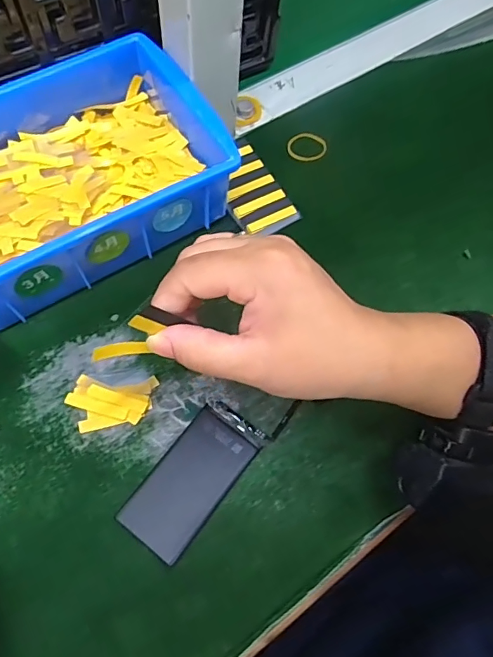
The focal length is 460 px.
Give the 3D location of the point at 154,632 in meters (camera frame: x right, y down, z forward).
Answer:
(-0.048, 0.159, 0.238)

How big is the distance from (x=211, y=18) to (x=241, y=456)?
26.8cm

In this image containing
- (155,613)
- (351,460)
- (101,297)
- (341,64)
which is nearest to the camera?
(155,613)

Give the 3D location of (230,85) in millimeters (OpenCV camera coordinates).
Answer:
(-12, -175, 338)

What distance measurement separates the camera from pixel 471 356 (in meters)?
0.228

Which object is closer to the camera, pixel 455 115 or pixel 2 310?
pixel 2 310

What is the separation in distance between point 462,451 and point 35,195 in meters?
0.299

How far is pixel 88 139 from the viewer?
13.37 inches

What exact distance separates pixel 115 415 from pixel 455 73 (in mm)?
461

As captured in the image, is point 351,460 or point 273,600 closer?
point 273,600

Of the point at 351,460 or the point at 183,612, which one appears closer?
the point at 183,612

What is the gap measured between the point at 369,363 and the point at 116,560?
0.175 metres

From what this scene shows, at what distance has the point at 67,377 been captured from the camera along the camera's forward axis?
29.6 cm

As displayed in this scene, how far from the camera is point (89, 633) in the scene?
236 millimetres

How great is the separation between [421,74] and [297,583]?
19.14 inches

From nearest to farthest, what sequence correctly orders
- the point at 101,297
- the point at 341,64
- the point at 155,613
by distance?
the point at 155,613 → the point at 101,297 → the point at 341,64

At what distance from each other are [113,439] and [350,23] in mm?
1025

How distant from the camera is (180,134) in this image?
1.107 feet

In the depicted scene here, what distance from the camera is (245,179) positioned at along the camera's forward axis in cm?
36.8

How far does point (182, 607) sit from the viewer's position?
0.243 m

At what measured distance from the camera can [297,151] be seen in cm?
38.7

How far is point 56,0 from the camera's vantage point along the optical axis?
287 millimetres

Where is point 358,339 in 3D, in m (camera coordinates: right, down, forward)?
(0.050, 0.005, 0.207)
